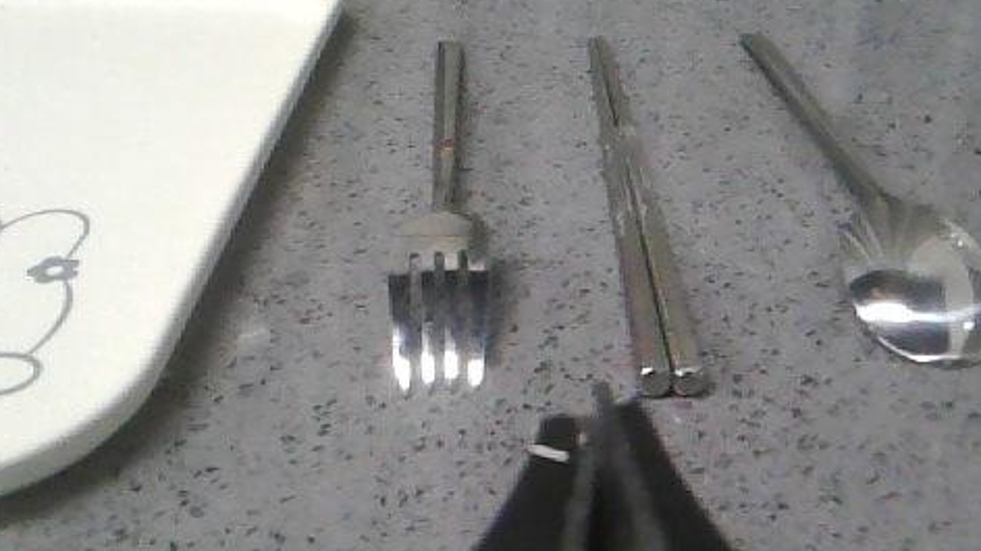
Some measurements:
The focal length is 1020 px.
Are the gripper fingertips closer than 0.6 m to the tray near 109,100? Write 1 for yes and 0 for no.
1
